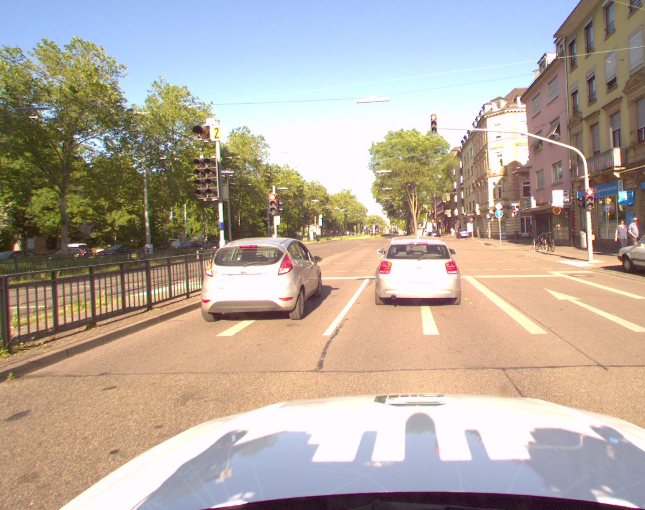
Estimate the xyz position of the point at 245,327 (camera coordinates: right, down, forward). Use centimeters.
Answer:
(-114, 114, 732)

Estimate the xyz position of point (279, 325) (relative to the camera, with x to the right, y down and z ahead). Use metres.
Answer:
(-0.61, 1.14, 7.36)

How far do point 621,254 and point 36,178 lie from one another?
40.0 m

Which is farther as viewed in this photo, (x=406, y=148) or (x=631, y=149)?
(x=406, y=148)

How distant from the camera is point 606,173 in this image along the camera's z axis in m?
20.2

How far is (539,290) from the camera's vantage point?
9.92 metres

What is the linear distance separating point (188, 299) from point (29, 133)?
98.5 feet

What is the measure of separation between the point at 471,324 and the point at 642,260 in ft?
28.6

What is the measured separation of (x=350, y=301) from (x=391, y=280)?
1518 mm

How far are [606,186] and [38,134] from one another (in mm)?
36857

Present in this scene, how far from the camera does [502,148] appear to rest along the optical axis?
4863 cm

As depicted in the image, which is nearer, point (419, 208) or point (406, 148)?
point (406, 148)

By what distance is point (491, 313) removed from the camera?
7.57m

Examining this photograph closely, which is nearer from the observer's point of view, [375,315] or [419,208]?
[375,315]

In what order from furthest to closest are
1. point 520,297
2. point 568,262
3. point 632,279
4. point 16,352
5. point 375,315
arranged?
point 568,262
point 632,279
point 520,297
point 375,315
point 16,352

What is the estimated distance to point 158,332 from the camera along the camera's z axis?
23.9 ft

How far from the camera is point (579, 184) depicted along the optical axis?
81.6 ft

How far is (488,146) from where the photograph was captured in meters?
50.4

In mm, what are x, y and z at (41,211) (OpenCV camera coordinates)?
(-31882, -5281, 57322)

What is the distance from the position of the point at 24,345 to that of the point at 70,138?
3466cm

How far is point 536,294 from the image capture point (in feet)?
30.8

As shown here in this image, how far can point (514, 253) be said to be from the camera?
23.7m

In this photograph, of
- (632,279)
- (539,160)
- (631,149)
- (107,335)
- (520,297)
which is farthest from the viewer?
(539,160)
